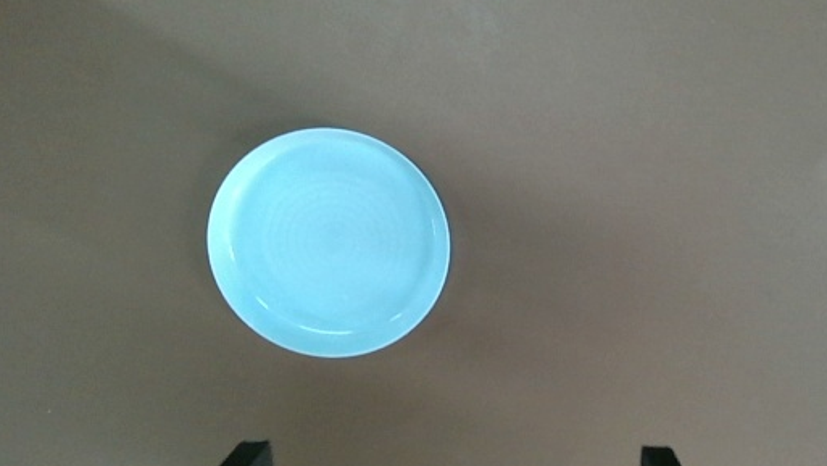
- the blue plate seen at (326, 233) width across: 187 millimeters.
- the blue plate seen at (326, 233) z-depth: 500 millimeters.
